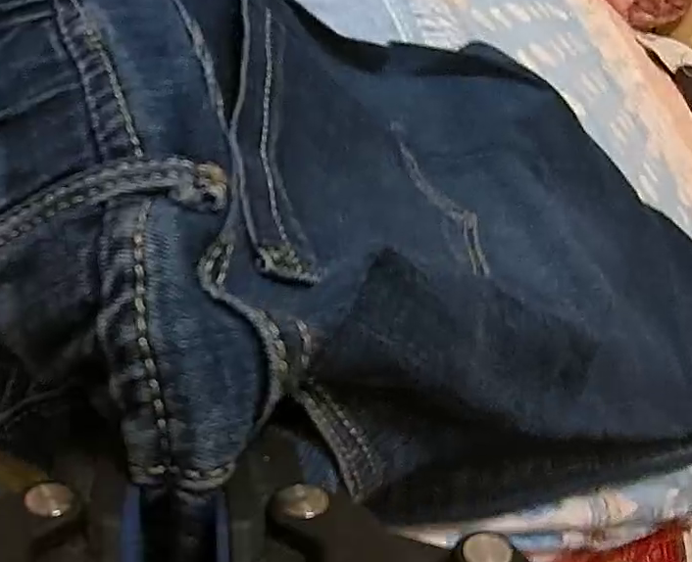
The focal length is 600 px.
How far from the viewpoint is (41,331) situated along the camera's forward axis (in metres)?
0.094

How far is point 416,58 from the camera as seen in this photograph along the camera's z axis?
0.299 metres

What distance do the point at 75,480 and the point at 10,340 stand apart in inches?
1.27

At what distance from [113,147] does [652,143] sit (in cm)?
76.4

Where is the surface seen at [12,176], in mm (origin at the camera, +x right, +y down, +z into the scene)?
(-67, -21, 107)

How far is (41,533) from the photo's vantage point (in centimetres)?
6.6

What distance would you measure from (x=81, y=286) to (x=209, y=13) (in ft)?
0.401

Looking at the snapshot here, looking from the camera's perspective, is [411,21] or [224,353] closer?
[224,353]

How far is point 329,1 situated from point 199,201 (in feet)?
1.009

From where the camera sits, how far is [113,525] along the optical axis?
0.074 meters

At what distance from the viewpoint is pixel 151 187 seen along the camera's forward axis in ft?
0.353

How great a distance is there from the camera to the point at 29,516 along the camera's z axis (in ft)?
0.225

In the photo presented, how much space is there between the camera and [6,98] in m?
0.116

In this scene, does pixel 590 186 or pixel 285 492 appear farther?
pixel 590 186

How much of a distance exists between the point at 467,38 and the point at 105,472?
48.0cm

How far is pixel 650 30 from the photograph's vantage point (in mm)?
1370

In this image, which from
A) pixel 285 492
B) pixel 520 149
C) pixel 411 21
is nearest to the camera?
pixel 285 492

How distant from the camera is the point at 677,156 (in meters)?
0.784

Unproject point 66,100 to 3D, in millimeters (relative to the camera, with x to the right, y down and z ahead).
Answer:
(-60, -40, 117)

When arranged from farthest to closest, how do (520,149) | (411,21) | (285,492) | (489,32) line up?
(489,32) → (411,21) → (520,149) → (285,492)

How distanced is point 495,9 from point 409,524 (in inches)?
21.62

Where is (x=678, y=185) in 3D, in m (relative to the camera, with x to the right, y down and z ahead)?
(0.436, -0.106, 0.680)
